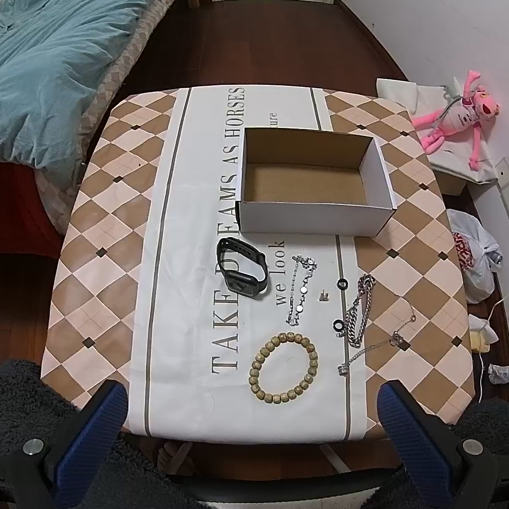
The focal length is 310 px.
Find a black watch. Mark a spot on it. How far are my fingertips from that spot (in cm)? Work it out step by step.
Where the fingertips would meet: pixel (250, 373), depth ≈ 13.1 cm
Black watch: pixel (243, 274), depth ≈ 32.7 cm
Ahead = object depth - fingertip depth = 32.7 - 13.1 = 19.6 cm
Right of the fingertips ≈ -0.7 cm
Down from the fingertips ≈ -5.5 cm
Distance = sqrt(ahead^2 + right^2 + down^2) = sqrt(19.6^2 + (-0.7)^2 + (-5.5)^2) = 20.4 cm
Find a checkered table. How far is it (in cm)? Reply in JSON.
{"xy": [99, 264], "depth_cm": 36.5}
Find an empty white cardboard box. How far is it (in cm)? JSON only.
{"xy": [315, 182], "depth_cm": 39.9}
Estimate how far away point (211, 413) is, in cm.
31.3
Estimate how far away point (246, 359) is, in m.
0.331
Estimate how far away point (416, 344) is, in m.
0.334
